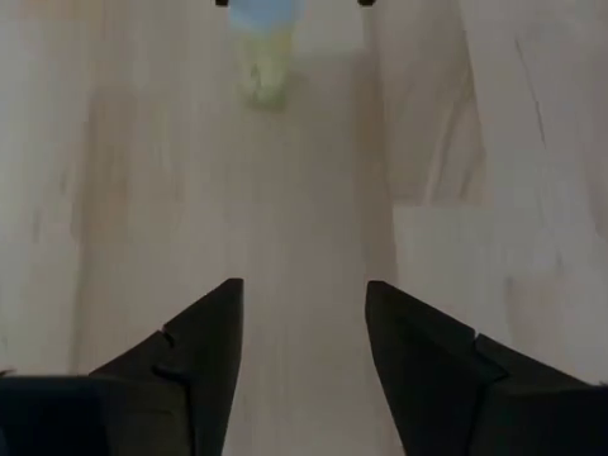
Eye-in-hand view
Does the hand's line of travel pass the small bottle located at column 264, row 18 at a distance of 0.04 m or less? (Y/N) N.
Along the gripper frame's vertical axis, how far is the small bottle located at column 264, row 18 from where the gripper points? 0.076 m up.
